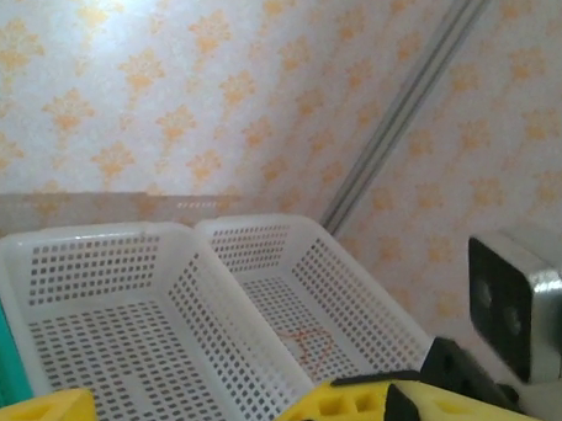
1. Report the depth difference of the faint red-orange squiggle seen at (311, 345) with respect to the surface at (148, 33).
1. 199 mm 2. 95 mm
1
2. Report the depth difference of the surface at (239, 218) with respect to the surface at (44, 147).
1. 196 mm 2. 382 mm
1
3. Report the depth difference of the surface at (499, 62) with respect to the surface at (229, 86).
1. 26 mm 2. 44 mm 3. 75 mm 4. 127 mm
4
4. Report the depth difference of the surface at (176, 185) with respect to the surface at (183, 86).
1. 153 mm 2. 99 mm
2
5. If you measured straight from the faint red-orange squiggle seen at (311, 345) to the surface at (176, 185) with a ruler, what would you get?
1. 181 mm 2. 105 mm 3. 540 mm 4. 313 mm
4
